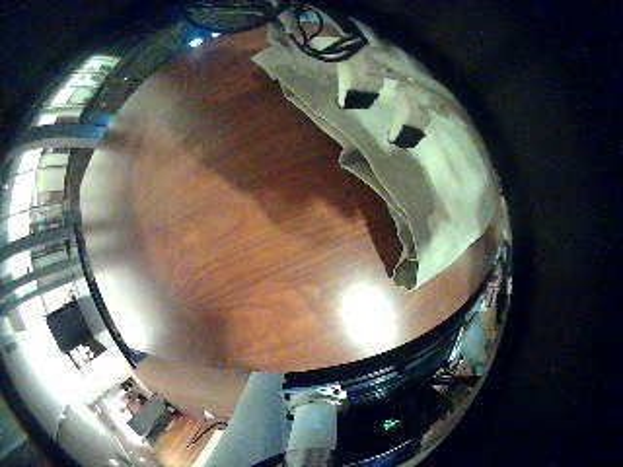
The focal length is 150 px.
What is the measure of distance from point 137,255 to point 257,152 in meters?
0.22

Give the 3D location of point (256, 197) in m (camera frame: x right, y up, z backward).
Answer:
(0.002, 0.052, -0.117)

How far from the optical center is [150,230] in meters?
0.16

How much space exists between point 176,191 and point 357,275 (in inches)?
7.72

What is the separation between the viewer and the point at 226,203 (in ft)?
0.41

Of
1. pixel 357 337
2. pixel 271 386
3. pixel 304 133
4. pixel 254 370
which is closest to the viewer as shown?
pixel 304 133

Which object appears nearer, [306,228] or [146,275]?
[306,228]

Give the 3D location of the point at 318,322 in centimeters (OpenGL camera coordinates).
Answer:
(6.3, -6.1, -12.7)

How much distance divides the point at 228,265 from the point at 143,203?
0.15 meters

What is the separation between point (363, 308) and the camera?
11.1 centimetres

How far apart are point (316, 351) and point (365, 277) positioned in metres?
0.10

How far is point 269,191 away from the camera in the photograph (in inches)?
4.44

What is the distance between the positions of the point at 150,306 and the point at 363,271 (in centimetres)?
29.1

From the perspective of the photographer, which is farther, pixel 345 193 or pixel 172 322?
pixel 172 322

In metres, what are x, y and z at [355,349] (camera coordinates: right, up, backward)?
(0.111, -0.099, -0.121)

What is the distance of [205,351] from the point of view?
19.0 centimetres

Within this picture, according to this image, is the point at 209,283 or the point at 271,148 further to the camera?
the point at 209,283

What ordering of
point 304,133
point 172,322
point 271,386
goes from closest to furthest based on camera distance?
point 304,133 → point 172,322 → point 271,386

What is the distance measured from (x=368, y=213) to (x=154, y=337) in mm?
375

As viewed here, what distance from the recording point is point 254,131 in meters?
0.10

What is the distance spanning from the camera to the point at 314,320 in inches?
5.02

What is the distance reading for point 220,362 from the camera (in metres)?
0.19

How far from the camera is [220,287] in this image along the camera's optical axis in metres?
0.15
